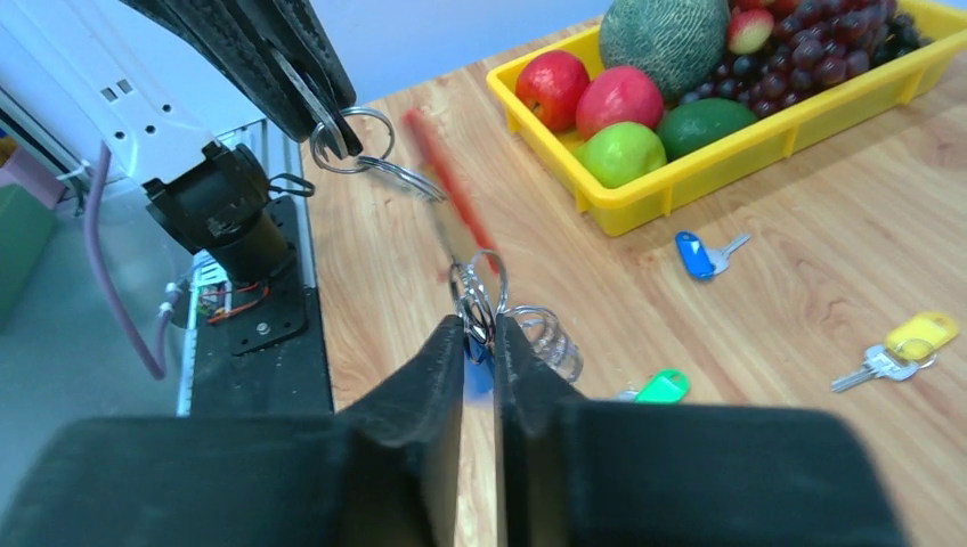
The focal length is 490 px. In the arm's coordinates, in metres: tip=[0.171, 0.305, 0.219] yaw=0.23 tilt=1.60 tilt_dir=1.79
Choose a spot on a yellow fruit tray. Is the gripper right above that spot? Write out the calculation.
Yellow fruit tray: at (630, 205)
Going straight down, the gripper lands at: (534, 517)
Gap right in the image ≈ 0.098 m
Gap up in the image ≈ 0.216 m
Image right, in the arm's axes = (cos(yaw), sin(yaw)) = (cos(0.23), sin(0.23)) = (0.974, 0.228)
Image up, in the arm's axes = (-sin(yaw), cos(yaw)) = (-0.228, 0.974)
Move = gap right · image right + gap up · image up = 0.098 · (0.974, 0.228) + 0.216 · (-0.228, 0.974) = (0.046, 0.233) m
Goal = tip + move = (0.171, 0.305) + (0.046, 0.233) = (0.217, 0.538) m
Length of the move = √(0.046² + 0.233²) = 0.237 m
Lined up (within 0.02 m)? 0.237 ≥ 0.02, so no
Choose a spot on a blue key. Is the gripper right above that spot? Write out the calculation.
Blue key: at (699, 267)
Going straight down, the gripper lands at: (534, 517)
Gap right in the image ≈ 0.142 m
Gap up in the image ≈ 0.168 m
Image right, in the arm's axes = (cos(yaw), sin(yaw)) = (cos(0.23), sin(0.23)) = (0.974, 0.228)
Image up, in the arm's axes = (-sin(yaw), cos(yaw)) = (-0.228, 0.974)
Move = gap right · image right + gap up · image up = 0.142 · (0.974, 0.228) + 0.168 · (-0.228, 0.974) = (0.100, 0.196) m
Goal = tip + move = (0.171, 0.305) + (0.100, 0.196) = (0.271, 0.501) m
Length of the move = √(0.100² + 0.196²) = 0.220 m
Lined up (within 0.02 m)? 0.220 ≥ 0.02, so no
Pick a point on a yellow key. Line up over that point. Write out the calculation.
Yellow key: at (932, 329)
Going straight down, the gripper lands at: (534, 517)
Gap right in the image ≈ 0.268 m
Gap up in the image ≈ 0.096 m
Image right, in the arm's axes = (cos(yaw), sin(yaw)) = (cos(0.23), sin(0.23)) = (0.974, 0.228)
Image up, in the arm's axes = (-sin(yaw), cos(yaw)) = (-0.228, 0.974)
Move = gap right · image right + gap up · image up = 0.268 · (0.974, 0.228) + 0.096 · (-0.228, 0.974) = (0.239, 0.155) m
Goal = tip + move = (0.171, 0.305) + (0.239, 0.155) = (0.410, 0.460) m
Length of the move = √(0.239² + 0.155²) = 0.285 m
Lined up before the move (within 0.02 m)? 0.285 ≥ 0.02, so no
